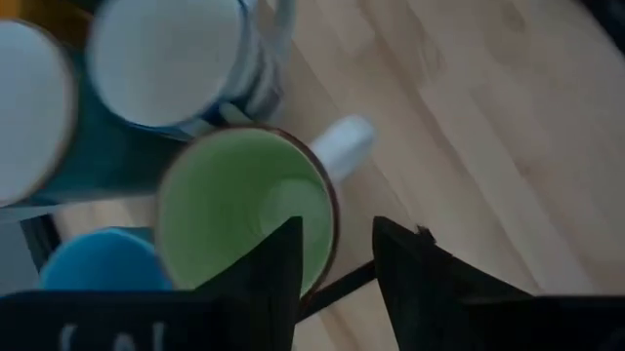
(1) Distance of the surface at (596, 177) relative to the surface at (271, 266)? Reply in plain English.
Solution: The surface at (271, 266) and the surface at (596, 177) are 0.404m apart.
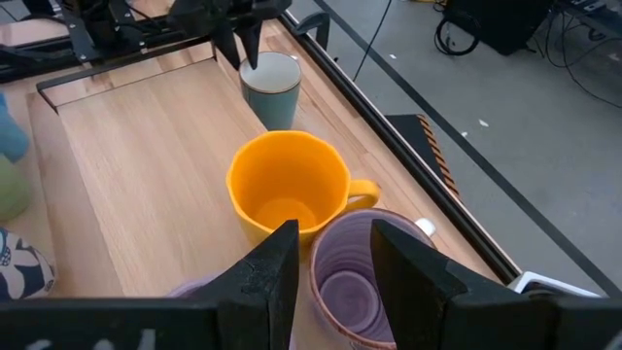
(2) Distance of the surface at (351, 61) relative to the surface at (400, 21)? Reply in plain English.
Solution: The surface at (400, 21) and the surface at (351, 61) are 0.701m apart.
